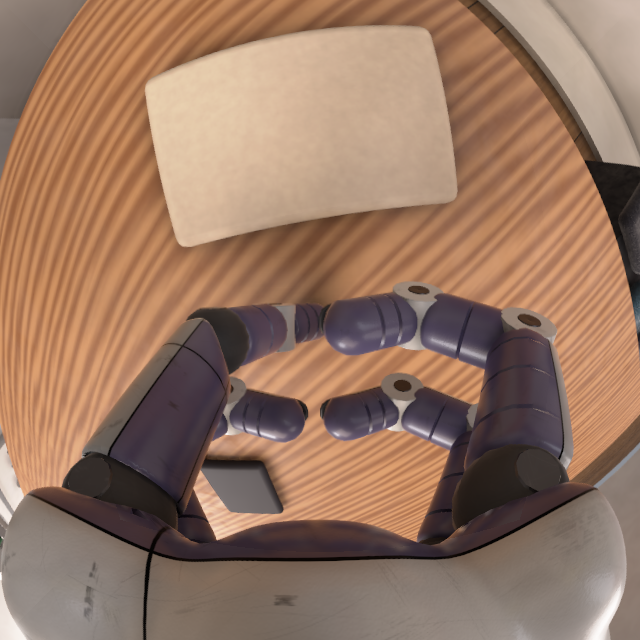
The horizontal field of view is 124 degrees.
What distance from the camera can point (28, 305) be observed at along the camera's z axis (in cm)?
20.5

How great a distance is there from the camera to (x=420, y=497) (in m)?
0.346

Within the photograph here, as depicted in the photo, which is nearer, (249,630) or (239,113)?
(249,630)

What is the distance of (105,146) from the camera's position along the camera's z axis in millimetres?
151

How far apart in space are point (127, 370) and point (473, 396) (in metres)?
0.338

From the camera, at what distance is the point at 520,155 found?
0.159 m

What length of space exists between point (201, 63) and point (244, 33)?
44 mm

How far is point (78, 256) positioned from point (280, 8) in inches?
9.63

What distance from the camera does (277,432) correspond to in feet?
0.478

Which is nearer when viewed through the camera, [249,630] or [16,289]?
[249,630]

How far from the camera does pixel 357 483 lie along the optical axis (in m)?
0.319

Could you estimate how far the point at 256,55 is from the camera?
0.115 m

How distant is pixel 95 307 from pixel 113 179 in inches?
4.47

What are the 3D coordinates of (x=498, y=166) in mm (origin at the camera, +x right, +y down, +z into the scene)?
(128, -110, 164)

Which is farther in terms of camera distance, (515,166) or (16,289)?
(16,289)

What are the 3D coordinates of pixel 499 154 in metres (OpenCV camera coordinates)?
(0.128, -0.118, 0.160)

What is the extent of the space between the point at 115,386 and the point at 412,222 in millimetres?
312

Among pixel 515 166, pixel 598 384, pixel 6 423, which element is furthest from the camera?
pixel 6 423

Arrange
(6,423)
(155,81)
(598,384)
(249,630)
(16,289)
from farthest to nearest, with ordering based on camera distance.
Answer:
(6,423), (598,384), (16,289), (155,81), (249,630)

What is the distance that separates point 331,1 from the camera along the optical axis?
0.112m

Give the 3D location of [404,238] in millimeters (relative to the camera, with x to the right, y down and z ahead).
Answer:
(58, -56, 191)

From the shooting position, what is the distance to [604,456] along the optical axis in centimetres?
181.7

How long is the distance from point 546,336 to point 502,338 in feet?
0.065
